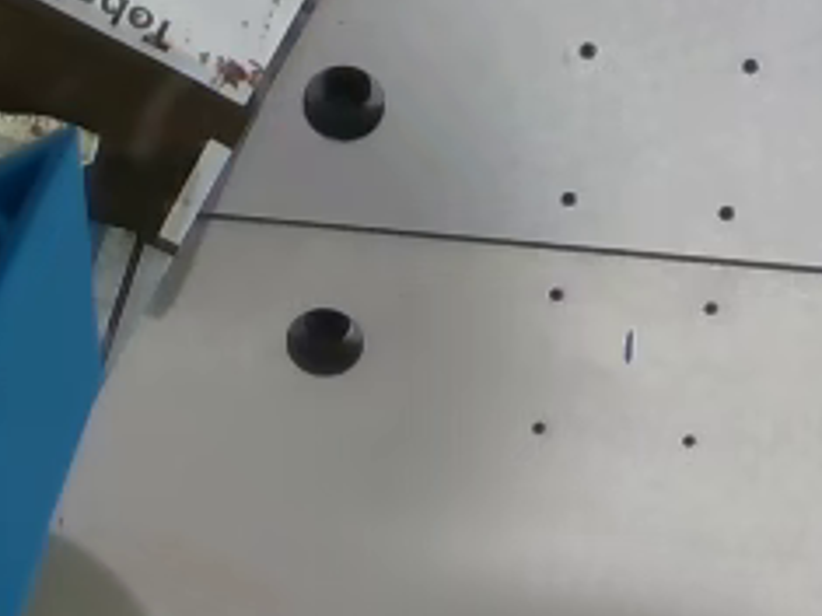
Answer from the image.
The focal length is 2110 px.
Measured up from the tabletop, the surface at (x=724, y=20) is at 0.0 cm.
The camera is 43.1 cm above the tabletop.
